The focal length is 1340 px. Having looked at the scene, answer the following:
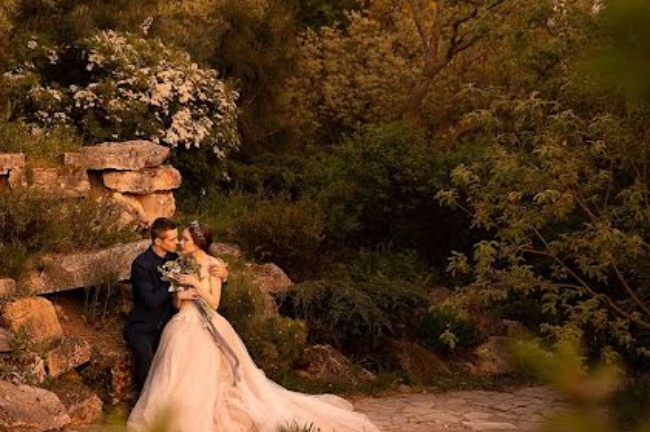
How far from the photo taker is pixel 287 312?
1405cm

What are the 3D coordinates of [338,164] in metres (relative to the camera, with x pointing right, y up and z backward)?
(0.17, 0.65, -16.92)

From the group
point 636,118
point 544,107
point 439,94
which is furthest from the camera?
point 439,94

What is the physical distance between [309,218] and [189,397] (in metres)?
5.27

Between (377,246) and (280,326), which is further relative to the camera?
(377,246)

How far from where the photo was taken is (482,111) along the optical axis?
439 inches

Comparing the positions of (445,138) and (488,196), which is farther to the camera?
(445,138)

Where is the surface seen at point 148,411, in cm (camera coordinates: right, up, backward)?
(-140, -156, -1053)

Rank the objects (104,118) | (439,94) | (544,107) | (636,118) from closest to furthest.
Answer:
(636,118) → (544,107) → (104,118) → (439,94)

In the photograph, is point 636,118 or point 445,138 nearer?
point 636,118

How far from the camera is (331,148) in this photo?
739 inches

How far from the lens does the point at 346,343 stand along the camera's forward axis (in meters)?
14.1

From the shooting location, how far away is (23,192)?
43.4 feet

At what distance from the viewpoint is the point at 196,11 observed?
19.4 m

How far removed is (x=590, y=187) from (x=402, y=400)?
10.3ft

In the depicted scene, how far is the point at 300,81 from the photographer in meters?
20.0

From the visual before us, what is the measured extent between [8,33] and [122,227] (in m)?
2.54

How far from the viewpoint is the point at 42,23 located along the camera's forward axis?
17.0m

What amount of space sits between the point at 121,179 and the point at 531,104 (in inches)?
231

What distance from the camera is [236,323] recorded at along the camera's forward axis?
12707 mm

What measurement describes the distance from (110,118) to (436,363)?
196 inches

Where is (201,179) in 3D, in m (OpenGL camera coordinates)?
(-1.60, 0.47, -17.37)

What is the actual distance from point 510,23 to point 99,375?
186 inches
